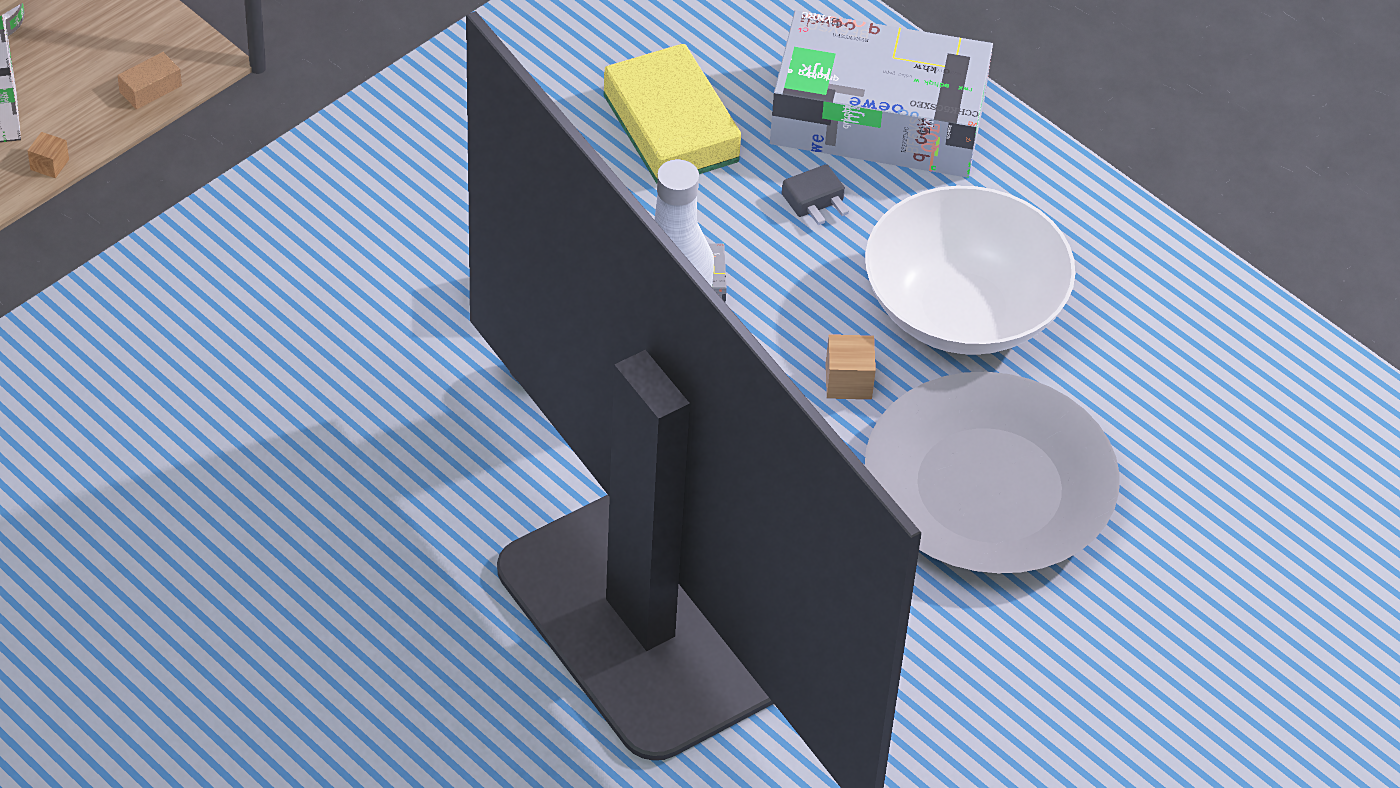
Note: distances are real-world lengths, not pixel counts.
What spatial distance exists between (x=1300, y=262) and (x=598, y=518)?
1.475 m

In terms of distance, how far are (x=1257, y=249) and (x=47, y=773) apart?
5.999 feet

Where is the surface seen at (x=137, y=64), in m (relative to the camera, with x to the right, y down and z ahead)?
(-0.636, -0.373, 4.024)

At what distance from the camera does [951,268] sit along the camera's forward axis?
284.0 cm

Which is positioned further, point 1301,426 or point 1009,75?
point 1009,75

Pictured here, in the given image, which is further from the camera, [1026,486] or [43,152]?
[43,152]

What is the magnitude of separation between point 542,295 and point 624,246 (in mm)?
182

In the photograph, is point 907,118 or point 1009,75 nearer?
point 907,118

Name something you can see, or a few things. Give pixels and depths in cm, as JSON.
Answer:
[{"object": "box", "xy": [880, 93], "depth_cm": 288.0}, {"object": "cube", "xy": [850, 367], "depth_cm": 273.1}]

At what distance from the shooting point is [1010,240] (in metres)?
2.837

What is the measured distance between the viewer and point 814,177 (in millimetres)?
2878

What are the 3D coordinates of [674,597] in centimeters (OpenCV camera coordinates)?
(-1.8, 14.6, 255.5)

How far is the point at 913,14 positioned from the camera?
413.7 cm

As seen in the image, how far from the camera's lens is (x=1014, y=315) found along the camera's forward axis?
2811mm

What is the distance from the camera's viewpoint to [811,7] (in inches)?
119.18

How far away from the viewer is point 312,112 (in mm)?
3998

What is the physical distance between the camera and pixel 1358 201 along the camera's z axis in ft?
13.053

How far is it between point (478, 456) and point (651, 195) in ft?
0.992
